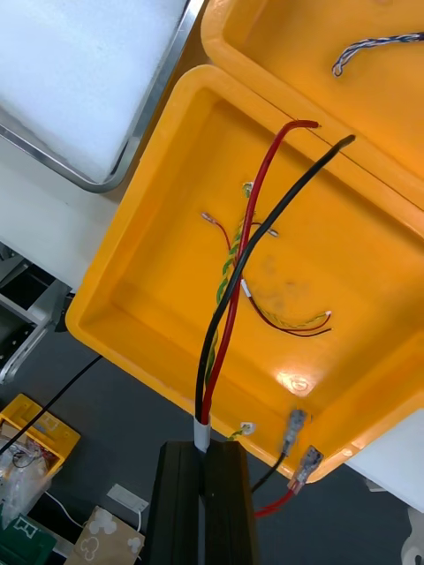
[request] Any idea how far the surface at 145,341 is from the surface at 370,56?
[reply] ~35.8 centimeters
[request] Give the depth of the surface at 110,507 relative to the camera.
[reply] ~203.5 centimeters
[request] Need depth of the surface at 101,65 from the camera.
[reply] ~32.4 centimeters
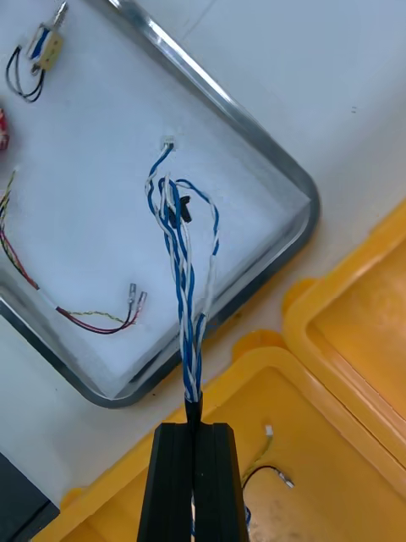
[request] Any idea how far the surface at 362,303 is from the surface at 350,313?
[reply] ~1.3 centimeters
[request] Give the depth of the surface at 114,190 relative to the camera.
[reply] ~28.8 centimeters
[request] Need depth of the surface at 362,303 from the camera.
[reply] ~27.9 centimeters
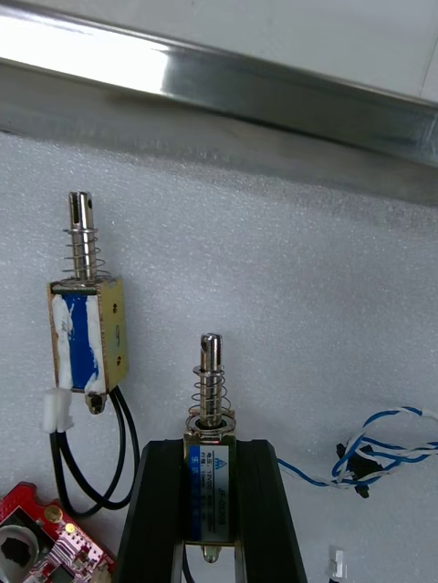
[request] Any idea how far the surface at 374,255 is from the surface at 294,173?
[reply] ~3.4 centimeters
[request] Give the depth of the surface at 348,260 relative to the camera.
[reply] ~10.6 centimeters
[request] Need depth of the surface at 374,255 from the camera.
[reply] ~10.6 centimeters
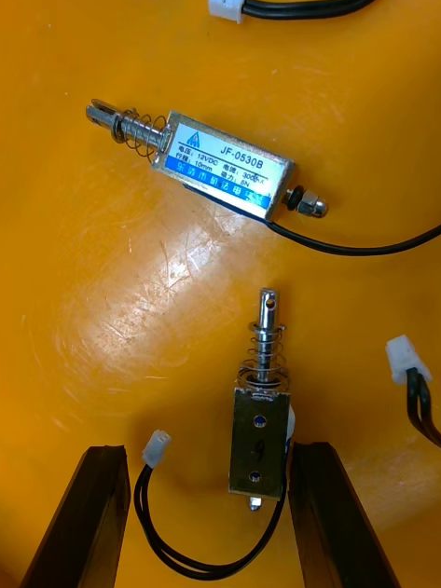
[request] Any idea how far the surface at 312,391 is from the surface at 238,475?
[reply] ~2.9 centimeters
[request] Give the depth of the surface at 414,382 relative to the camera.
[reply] ~6.5 centimeters
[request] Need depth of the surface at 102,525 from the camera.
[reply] ~7.8 centimeters
